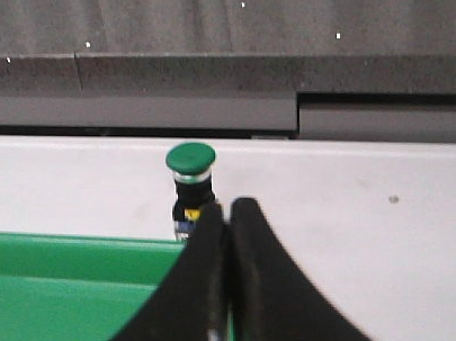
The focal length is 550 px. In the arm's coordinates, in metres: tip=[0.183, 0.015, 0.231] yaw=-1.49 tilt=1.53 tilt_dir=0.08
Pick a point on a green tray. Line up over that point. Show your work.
Green tray: pixel (23, 304)
Where the gripper would land: below the image
Error right in the image ≈ -0.160 m
Error up in the image ≈ 0.212 m
Image right, in the arm's axes = (cos(yaw), sin(yaw)) = (cos(-1.49), sin(-1.49)) = (0.081, -0.997)
Image up, in the arm's axes = (-sin(yaw), cos(yaw)) = (0.997, 0.081)
Move = error right × image right + error up × image up = -0.160 × (0.081, -0.997) + 0.212 × (0.997, 0.081) = (0.198, 0.177) m
New position = tip + move = (0.183, 0.015) + (0.198, 0.177) = (0.381, 0.192) m
Length of the move = √(0.198² + 0.177²) = 0.266 m
Lined up before the move (within 0.02 m)? 0.266 ≥ 0.02, so no
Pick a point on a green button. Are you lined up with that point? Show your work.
Green button: pixel (190, 158)
Where the gripper would land: below the image
Error right in the image ≈ -0.038 m
Error up in the image ≈ 0.267 m
Image right, in the arm's axes = (cos(yaw), sin(yaw)) = (cos(-1.49), sin(-1.49)) = (0.081, -0.997)
Image up, in the arm's axes = (-sin(yaw), cos(yaw)) = (0.997, 0.081)
Move = error right × image right + error up × image up = -0.038 × (0.081, -0.997) + 0.267 × (0.997, 0.081) = (0.263, 0.060) m
New position = tip + move = (0.183, 0.015) + (0.263, 0.060) = (0.446, 0.075) m
Length of the move = √(0.263² + 0.060²) = 0.270 m
Lined up (within 0.02 m)? 0.270 ≥ 0.02, so no
